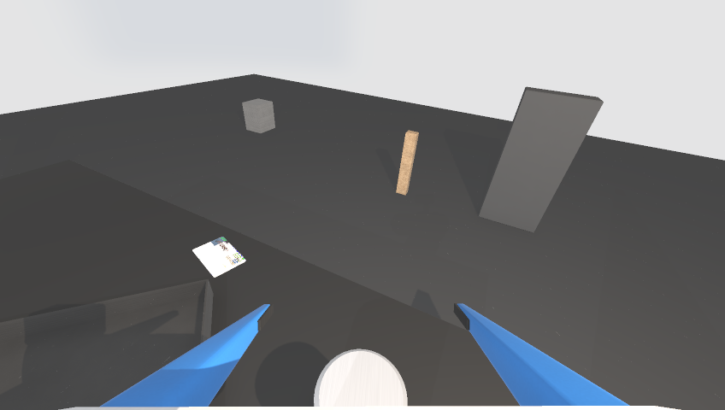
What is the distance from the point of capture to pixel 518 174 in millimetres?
1678

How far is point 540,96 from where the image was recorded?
144.9cm

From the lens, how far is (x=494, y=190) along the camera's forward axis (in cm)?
178.8

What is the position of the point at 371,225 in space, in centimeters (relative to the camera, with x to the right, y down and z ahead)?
(5.7, 12.7, 176.0)

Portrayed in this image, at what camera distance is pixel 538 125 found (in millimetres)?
1513

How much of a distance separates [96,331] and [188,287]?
0.110 meters

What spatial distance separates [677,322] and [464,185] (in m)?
1.369

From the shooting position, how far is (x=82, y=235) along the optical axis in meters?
0.493

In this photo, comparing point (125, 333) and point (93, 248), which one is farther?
point (93, 248)

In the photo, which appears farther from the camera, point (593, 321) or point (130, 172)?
point (130, 172)

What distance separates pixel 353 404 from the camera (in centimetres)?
21.2

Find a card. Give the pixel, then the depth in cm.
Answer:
[219,256], 47.3 cm

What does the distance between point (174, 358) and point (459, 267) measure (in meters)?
1.400

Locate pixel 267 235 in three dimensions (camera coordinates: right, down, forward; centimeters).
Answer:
(-55.2, 17.6, 161.0)

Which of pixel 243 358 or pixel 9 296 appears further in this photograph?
pixel 9 296

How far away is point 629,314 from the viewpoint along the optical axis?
132.6cm

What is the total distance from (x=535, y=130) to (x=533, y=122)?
0.151 ft

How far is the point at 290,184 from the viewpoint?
2108 mm
